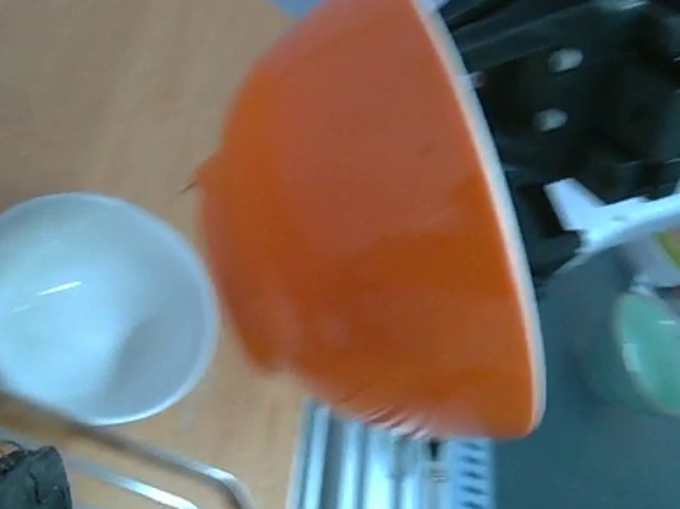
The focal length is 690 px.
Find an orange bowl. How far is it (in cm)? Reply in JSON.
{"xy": [358, 222], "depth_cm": 12.9}
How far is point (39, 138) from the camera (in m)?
0.402
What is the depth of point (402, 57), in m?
0.125
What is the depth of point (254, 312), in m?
0.150
